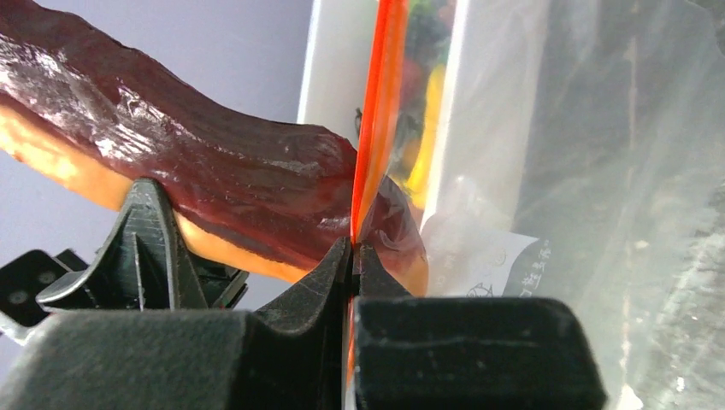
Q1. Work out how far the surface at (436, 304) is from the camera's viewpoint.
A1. 33 millimeters

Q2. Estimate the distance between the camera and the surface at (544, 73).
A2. 379 millimeters

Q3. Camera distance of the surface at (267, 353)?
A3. 38 millimeters

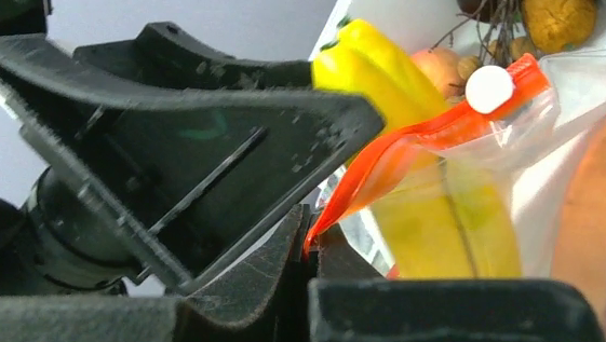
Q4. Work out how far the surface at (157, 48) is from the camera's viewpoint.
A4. 218 millimeters

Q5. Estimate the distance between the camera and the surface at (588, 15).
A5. 350 millimeters

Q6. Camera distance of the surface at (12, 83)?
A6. 145 millimeters

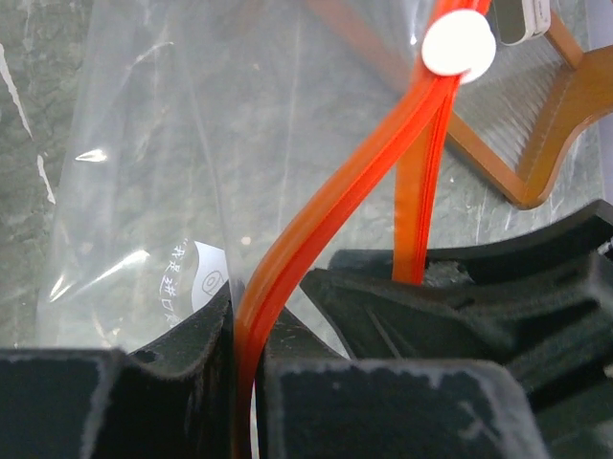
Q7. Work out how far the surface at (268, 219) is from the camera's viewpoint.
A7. 322 millimeters

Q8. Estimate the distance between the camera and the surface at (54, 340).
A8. 249 millimeters

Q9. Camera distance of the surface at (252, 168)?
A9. 312 millimeters

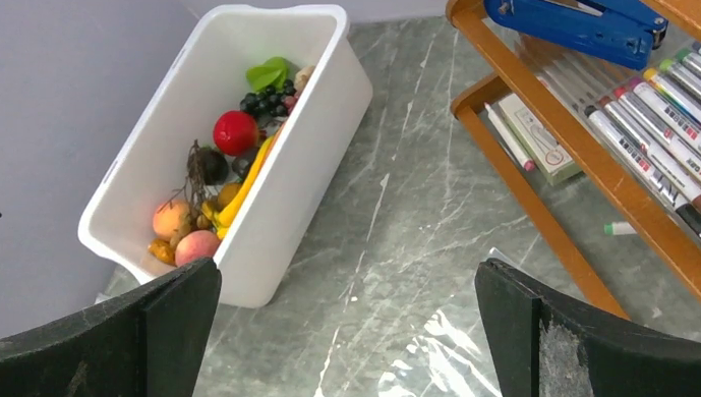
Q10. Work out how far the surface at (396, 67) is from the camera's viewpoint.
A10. 683 millimeters

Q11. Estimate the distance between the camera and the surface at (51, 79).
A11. 733 millimeters

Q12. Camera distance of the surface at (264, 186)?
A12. 513 millimeters

